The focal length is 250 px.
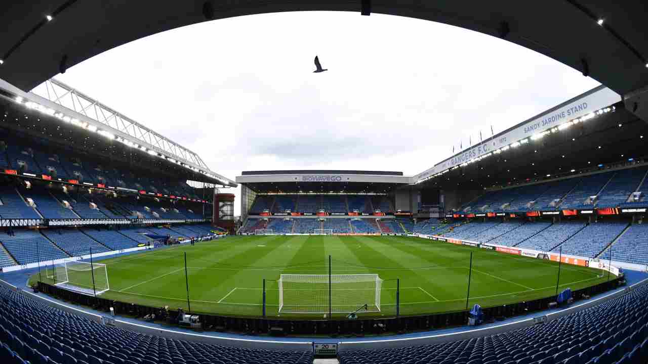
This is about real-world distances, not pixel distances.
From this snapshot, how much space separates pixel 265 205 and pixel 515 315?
6565 cm

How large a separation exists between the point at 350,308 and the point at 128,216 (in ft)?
143

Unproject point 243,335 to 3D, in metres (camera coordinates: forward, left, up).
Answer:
(10.53, 3.39, -6.51)

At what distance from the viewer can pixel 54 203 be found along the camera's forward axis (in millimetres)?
31656

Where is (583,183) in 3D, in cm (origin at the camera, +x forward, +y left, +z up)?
(3447, -3593, -24)

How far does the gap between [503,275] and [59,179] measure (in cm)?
4984

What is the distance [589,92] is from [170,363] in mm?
29919

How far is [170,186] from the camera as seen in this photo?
55.3 m

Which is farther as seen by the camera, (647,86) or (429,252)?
(429,252)

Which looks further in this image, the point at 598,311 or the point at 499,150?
the point at 499,150

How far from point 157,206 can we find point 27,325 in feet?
168

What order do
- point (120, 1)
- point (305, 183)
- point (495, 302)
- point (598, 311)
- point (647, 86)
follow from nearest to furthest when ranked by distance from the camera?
point (120, 1) < point (647, 86) < point (598, 311) < point (495, 302) < point (305, 183)

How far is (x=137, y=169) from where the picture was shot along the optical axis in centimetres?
4912

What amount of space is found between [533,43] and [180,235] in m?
53.3

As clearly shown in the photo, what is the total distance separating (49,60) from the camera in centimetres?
452

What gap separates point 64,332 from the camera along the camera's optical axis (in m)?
7.19

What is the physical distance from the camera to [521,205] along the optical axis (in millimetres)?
40375

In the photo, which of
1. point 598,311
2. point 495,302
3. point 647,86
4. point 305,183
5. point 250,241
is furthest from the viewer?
point 305,183

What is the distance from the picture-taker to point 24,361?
3.71 m

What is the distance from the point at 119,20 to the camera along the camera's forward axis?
3908 millimetres

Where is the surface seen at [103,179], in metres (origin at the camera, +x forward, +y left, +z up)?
(38.72, 34.30, 0.35)

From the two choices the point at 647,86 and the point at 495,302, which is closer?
the point at 647,86

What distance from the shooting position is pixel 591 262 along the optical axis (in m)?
21.6
